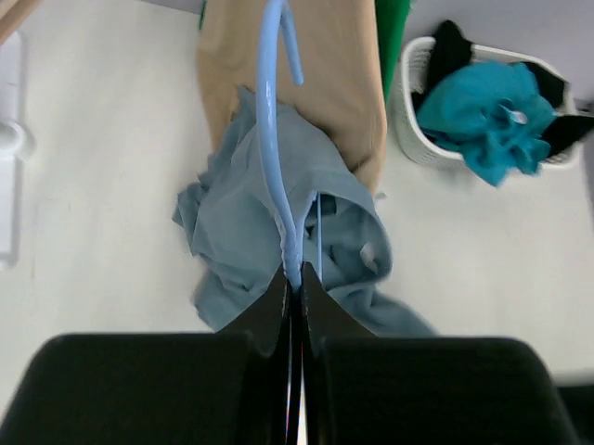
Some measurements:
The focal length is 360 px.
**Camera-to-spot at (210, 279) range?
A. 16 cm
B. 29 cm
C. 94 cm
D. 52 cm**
D.

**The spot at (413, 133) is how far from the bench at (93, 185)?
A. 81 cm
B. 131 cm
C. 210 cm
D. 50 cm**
D.

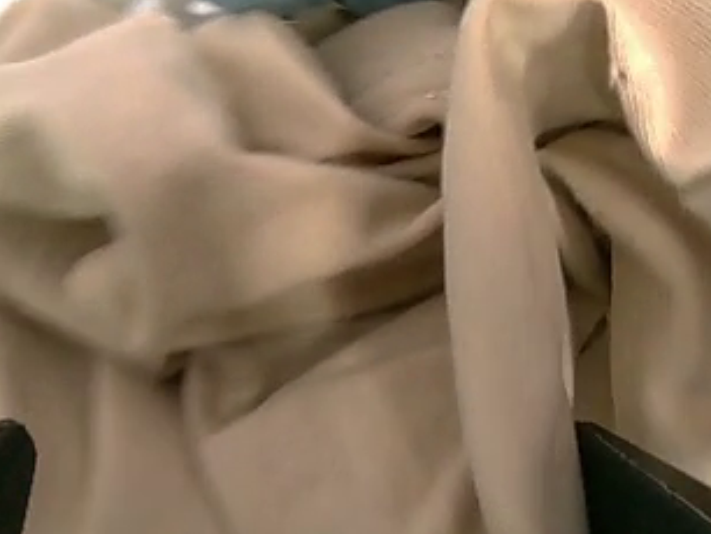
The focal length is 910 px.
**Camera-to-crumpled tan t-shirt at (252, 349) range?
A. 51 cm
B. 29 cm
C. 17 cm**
C.

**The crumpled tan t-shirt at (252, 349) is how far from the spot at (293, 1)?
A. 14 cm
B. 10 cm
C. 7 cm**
C.

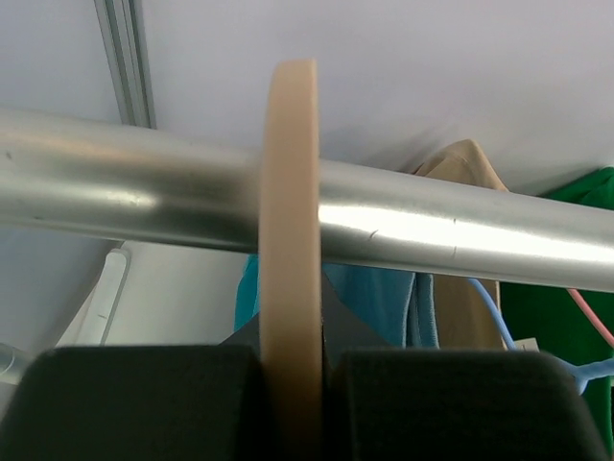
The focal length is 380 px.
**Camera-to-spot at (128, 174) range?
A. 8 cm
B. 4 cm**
A.

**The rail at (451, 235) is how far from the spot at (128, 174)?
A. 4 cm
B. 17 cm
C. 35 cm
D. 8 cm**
D.

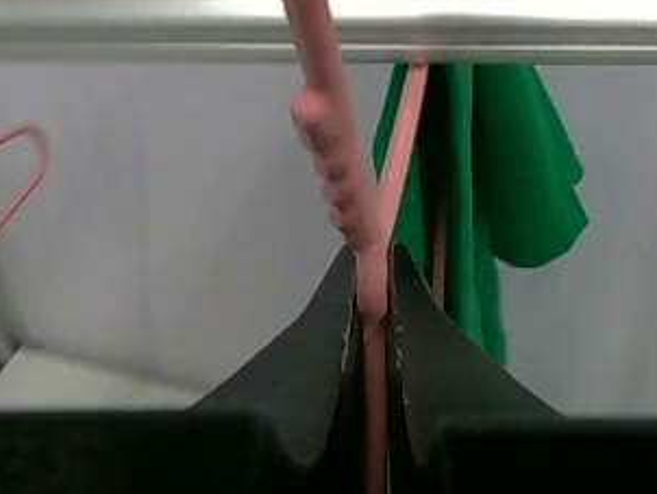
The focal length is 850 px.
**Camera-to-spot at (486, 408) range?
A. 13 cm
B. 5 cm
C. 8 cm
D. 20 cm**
C.

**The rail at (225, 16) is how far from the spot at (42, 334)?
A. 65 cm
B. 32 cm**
A.

